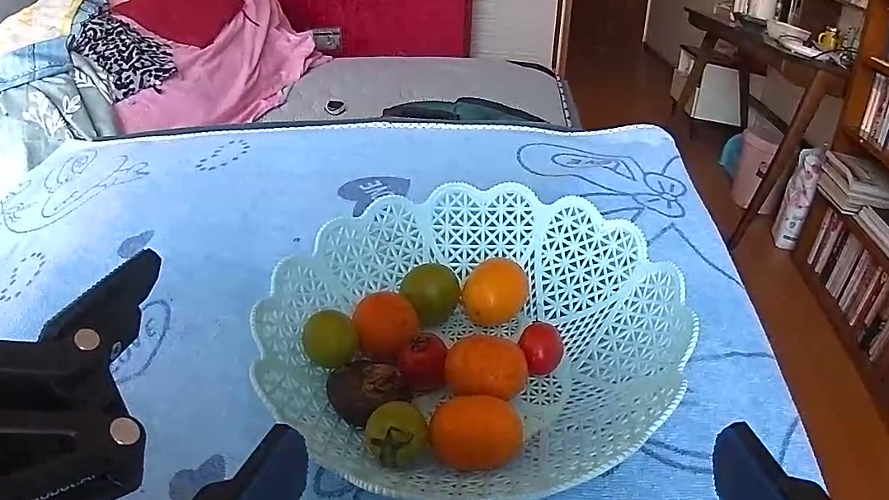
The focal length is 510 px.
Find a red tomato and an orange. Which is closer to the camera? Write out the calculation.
Red tomato: at (541, 344), depth: about 25.8 cm
Orange: at (472, 430), depth: about 20.8 cm
Depths: 20.8 < 25.8
Answer: orange
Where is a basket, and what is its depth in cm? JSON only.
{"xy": [618, 310], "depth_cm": 27.9}
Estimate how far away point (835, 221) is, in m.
1.499
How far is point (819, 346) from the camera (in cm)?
136.6
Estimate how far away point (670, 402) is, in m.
0.190
